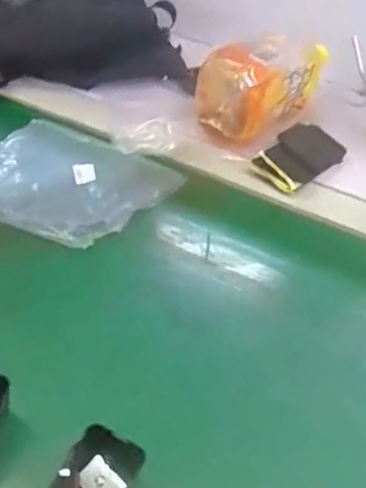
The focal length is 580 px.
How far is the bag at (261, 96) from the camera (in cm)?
67.1
